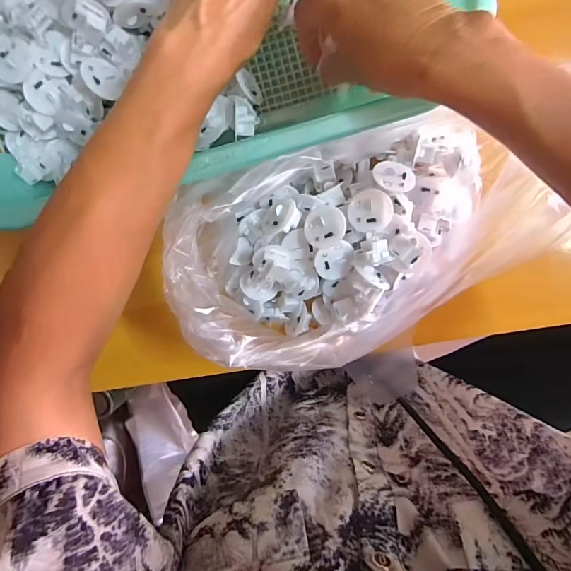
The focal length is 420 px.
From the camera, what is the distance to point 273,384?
45.8cm

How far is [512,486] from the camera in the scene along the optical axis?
0.27 m

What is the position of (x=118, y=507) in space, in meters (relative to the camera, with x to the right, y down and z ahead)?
(-0.083, 0.111, 0.208)

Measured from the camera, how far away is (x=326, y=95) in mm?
361

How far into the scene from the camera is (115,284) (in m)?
0.25

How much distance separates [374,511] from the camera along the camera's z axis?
25.8 centimetres

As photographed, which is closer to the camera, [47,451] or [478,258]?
[47,451]

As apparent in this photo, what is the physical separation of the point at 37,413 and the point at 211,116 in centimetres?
23.0

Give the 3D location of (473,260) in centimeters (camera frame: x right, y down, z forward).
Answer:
(13.1, -1.8, 29.2)

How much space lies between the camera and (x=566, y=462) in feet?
0.81

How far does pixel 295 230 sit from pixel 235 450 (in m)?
0.20

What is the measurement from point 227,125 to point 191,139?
0.08 m

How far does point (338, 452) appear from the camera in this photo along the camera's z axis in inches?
12.89

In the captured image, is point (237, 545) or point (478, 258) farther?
point (478, 258)

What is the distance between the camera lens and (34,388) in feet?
0.75

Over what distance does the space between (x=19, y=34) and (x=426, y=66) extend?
30.2 centimetres

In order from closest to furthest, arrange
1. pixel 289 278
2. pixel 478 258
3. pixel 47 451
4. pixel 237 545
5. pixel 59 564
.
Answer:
pixel 59 564
pixel 47 451
pixel 237 545
pixel 478 258
pixel 289 278

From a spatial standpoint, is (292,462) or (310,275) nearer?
(292,462)

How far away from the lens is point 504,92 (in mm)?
208

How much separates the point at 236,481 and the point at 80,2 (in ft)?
1.22

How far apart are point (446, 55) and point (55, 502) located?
28.7 cm

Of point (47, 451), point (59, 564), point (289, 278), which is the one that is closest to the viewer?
point (59, 564)

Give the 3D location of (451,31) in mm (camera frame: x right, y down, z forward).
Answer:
(85, -130, 214)
